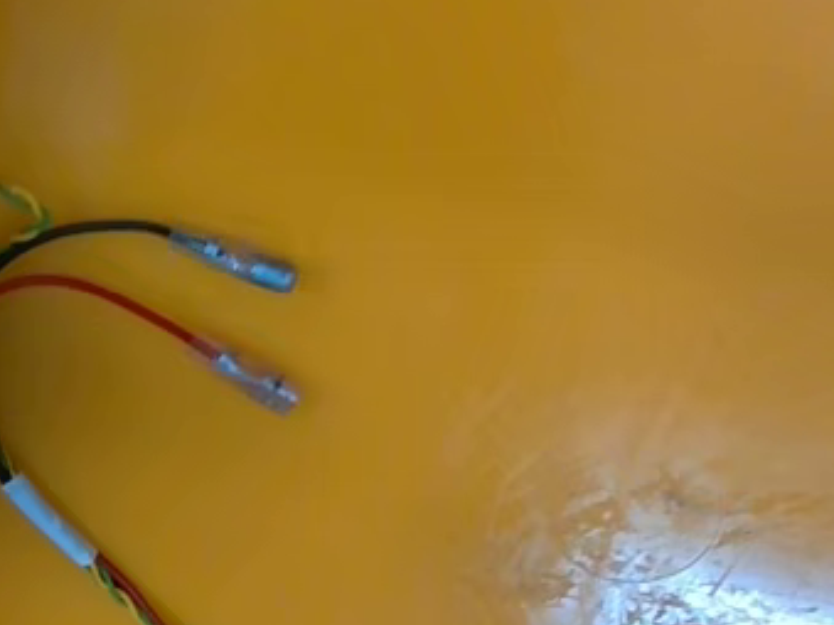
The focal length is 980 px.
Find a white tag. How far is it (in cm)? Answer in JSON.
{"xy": [20, 493], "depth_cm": 18.6}
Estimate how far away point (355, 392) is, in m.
0.18
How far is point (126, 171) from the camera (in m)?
0.16
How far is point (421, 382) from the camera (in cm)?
17.7
